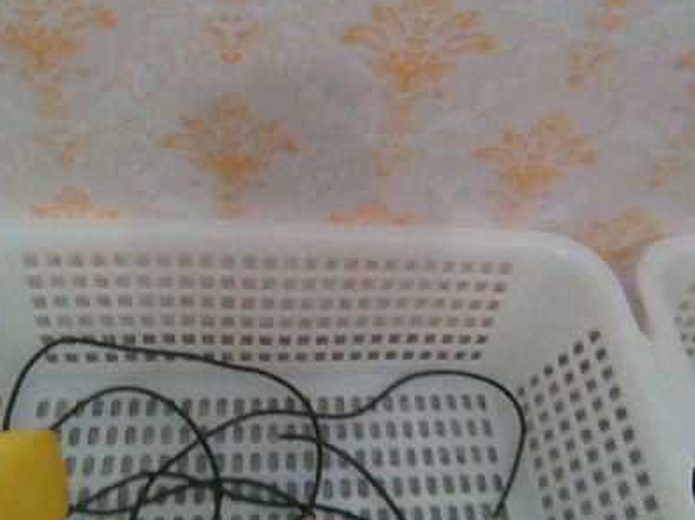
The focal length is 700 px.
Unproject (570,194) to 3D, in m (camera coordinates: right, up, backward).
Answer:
(0.114, 0.034, -0.351)

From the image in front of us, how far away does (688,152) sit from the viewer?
0.330 meters

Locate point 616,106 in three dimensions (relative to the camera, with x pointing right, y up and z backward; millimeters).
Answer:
(120, 68, -301)

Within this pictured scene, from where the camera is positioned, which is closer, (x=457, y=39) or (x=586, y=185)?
(x=457, y=39)

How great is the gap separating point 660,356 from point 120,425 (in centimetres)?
28.0

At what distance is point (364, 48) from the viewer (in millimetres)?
266

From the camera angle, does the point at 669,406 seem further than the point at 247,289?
No

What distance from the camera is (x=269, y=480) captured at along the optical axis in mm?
375

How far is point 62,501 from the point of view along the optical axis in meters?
0.101

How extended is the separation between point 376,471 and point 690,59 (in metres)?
0.259

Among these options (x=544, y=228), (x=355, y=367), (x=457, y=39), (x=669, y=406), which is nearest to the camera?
(x=457, y=39)

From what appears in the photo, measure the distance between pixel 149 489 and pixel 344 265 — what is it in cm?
15.1

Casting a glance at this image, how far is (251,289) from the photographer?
36.6 cm

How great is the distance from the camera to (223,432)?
0.387 m

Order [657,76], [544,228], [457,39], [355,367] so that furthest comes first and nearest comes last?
1. [355,367]
2. [544,228]
3. [657,76]
4. [457,39]

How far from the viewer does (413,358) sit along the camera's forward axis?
41.5 centimetres

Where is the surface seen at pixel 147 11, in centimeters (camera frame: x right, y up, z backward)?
(-7.3, 9.0, -24.6)

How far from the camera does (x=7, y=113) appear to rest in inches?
11.07

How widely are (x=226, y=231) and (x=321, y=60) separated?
0.110 m

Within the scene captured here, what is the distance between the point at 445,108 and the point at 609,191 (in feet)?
0.365

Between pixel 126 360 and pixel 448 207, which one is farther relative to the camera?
pixel 126 360

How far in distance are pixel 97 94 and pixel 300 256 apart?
5.00 inches

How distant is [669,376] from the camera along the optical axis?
331mm
